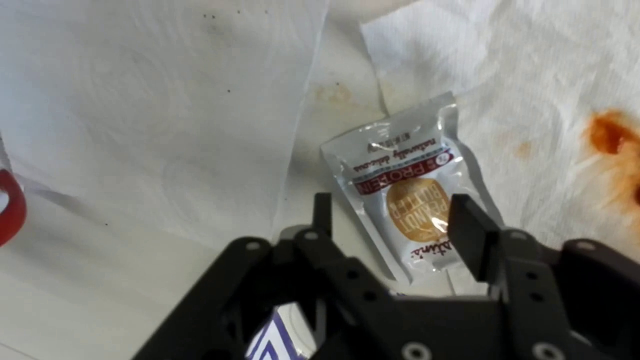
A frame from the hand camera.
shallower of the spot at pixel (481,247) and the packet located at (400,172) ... spot at pixel (481,247)
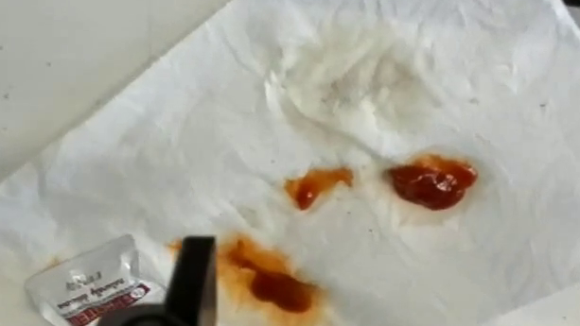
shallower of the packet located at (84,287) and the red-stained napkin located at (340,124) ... red-stained napkin
